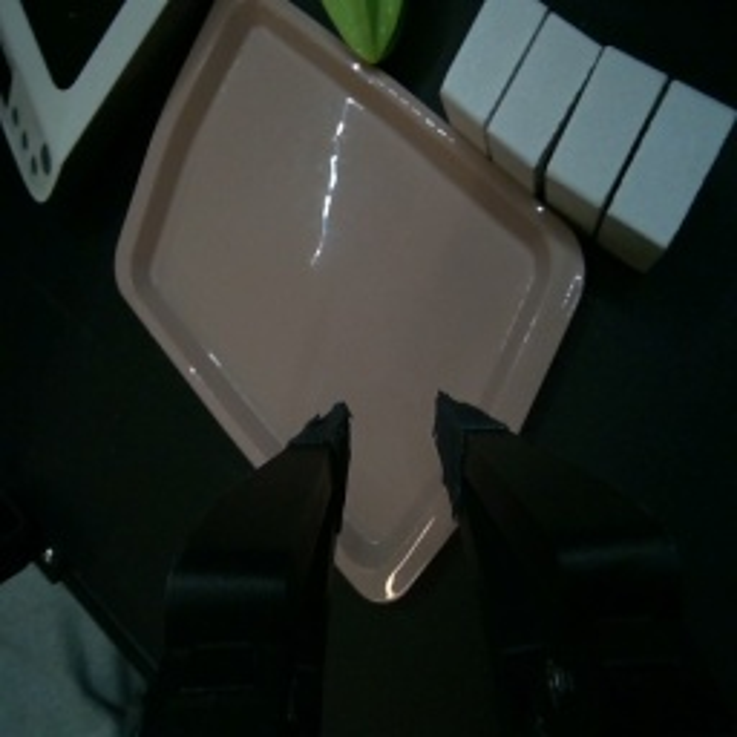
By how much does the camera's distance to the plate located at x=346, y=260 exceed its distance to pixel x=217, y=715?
roughly 14.9 cm
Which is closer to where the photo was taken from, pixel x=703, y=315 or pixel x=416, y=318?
pixel x=703, y=315
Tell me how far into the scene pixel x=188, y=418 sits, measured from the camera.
roughly 25.0 cm
